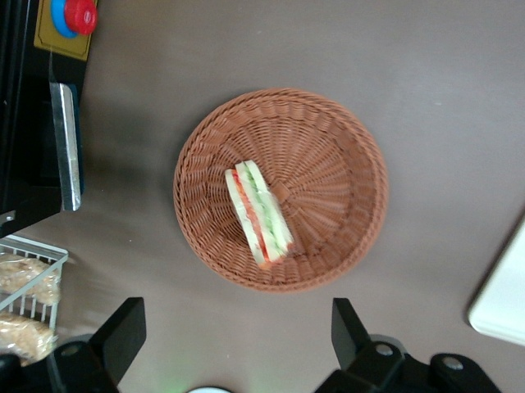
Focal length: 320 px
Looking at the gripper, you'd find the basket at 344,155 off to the right in this shot.
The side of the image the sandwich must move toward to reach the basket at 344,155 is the right.
